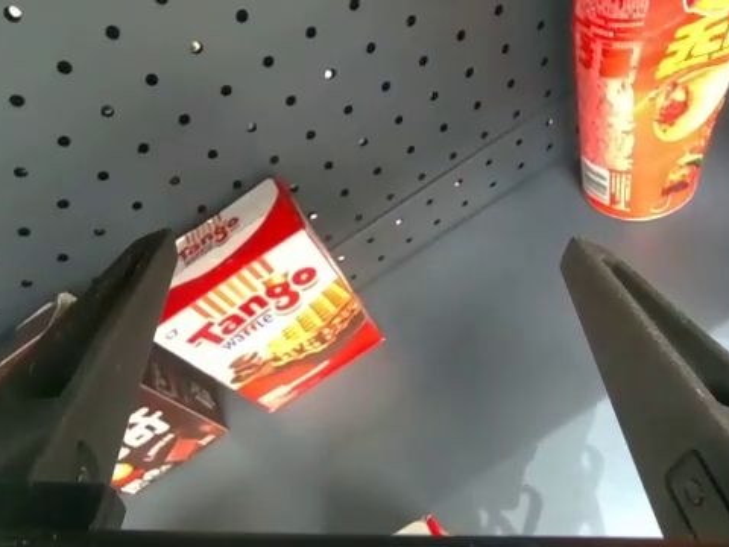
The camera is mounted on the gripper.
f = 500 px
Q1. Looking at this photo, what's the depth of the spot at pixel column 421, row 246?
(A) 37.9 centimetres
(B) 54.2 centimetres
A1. (A)

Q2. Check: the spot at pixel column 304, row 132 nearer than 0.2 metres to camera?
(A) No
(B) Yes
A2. (A)

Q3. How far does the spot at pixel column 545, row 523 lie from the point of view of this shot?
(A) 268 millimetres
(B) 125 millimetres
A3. (A)

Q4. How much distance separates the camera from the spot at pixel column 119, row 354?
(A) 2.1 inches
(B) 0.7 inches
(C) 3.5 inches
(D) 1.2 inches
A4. (C)

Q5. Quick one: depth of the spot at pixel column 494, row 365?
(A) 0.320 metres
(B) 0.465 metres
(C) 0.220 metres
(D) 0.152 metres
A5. (A)

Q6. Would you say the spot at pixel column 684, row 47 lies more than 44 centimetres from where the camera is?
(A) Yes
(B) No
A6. (B)

